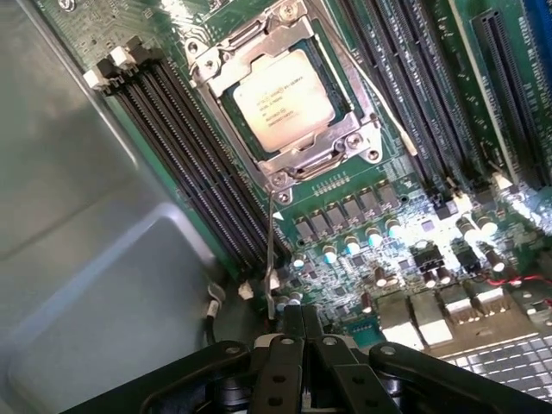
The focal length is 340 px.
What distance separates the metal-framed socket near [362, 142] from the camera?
Approx. 17.6 cm.
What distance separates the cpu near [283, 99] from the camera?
Approx. 17.2 cm.
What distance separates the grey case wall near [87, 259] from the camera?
Approx. 14.7 cm.
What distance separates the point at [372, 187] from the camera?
Approx. 19.3 cm.
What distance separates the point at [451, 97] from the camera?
Approx. 16.3 cm.
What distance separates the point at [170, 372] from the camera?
Approx. 8.8 cm.
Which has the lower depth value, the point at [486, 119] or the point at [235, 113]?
The point at [486, 119].
